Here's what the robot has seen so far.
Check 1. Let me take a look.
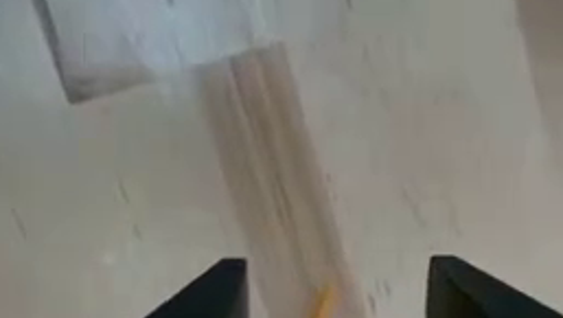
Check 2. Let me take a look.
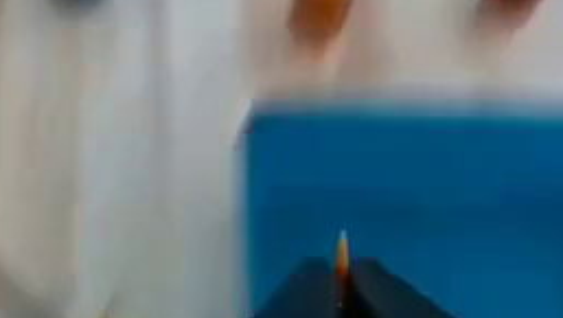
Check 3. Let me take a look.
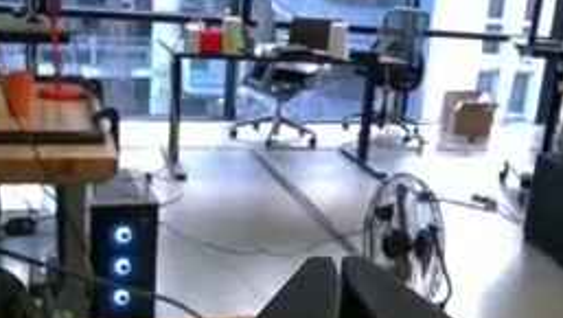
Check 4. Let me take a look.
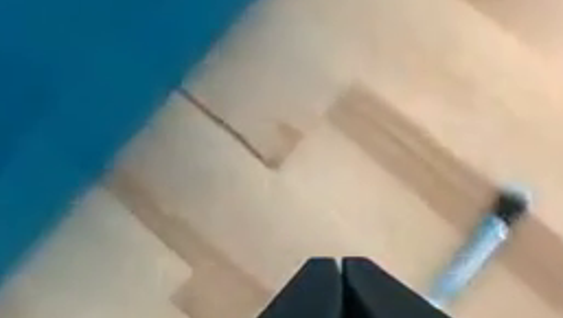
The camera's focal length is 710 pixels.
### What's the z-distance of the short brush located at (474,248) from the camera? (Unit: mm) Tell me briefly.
Roughly 234 mm.

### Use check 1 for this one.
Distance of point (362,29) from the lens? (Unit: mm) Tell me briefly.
Somewhere near 136 mm.

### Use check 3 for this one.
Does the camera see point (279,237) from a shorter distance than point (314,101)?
Yes

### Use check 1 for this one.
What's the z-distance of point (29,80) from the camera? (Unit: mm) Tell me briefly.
It's roughly 139 mm from the lens.

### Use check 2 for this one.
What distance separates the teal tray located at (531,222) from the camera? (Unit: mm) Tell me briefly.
I'd estimate 383 mm.

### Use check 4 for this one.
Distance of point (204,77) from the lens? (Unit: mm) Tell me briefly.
Roughly 257 mm from the viewpoint.

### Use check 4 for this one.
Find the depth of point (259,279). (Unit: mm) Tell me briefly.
Estimated at 244 mm.

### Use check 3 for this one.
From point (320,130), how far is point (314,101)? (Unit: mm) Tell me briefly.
I'd say 224 mm.

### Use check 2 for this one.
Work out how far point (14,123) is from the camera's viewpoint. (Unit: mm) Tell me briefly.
373 mm from the camera.

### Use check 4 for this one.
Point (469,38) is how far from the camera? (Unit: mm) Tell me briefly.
About 245 mm from the camera.

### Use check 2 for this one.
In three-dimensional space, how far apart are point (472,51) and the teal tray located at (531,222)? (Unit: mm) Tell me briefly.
Around 112 mm.

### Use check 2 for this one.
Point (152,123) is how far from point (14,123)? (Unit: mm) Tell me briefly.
That's roughly 71 mm.

